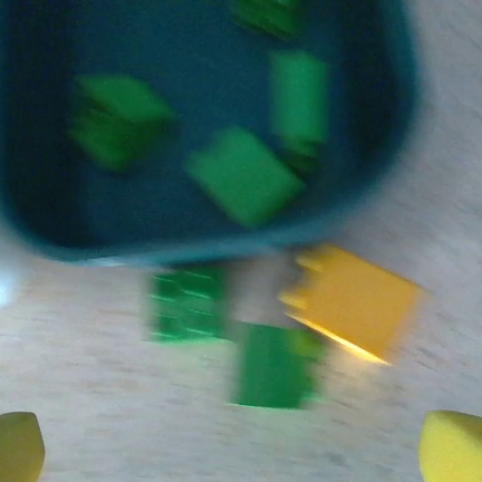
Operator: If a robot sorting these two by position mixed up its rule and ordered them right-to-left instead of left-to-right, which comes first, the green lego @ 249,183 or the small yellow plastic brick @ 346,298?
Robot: The small yellow plastic brick.
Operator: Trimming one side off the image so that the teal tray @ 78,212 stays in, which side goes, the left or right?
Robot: Right.
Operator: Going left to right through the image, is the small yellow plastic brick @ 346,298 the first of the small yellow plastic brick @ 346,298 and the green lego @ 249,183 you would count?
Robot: No.
